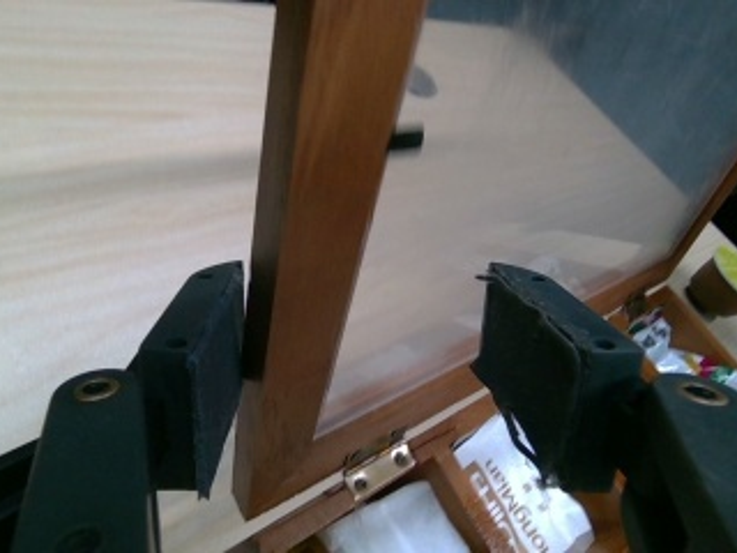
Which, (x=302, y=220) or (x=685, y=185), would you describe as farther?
(x=685, y=185)

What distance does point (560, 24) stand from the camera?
95 millimetres

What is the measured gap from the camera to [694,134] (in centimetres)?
20.0

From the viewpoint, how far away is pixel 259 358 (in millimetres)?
88

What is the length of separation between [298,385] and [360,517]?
0.229 feet

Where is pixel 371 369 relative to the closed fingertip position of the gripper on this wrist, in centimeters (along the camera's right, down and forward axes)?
(0.1, 1.5, 0.7)

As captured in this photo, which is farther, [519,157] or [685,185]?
[685,185]

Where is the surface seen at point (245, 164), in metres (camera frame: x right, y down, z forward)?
(-0.067, -0.061, 0.267)

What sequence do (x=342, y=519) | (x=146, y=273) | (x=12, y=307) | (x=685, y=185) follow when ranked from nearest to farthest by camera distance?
(x=342, y=519), (x=12, y=307), (x=146, y=273), (x=685, y=185)

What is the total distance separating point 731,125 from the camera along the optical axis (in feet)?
0.720

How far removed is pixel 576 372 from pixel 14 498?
0.255ft

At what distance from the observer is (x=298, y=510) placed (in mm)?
132

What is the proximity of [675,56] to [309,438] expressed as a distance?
14.5 centimetres

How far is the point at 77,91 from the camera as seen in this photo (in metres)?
0.242

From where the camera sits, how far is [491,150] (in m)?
0.102

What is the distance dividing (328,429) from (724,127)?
0.678ft

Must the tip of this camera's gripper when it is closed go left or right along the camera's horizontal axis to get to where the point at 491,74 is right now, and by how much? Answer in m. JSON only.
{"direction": "right", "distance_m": 0.022}

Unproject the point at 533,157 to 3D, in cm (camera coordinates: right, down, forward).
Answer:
(3.7, -2.7, 11.8)

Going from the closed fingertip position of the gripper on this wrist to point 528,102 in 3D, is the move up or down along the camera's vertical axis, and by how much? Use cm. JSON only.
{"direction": "up", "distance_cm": 4.2}

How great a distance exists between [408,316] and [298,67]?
0.070 m

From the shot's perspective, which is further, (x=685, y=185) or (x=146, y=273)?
(x=685, y=185)

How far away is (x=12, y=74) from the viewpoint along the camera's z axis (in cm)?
23.0

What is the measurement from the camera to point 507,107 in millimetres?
97

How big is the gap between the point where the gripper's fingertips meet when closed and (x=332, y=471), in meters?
0.057

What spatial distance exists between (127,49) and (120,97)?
0.044 m

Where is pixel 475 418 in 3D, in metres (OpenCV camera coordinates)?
(0.036, 0.049, 0.176)

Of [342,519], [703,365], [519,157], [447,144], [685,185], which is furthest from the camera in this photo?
[703,365]
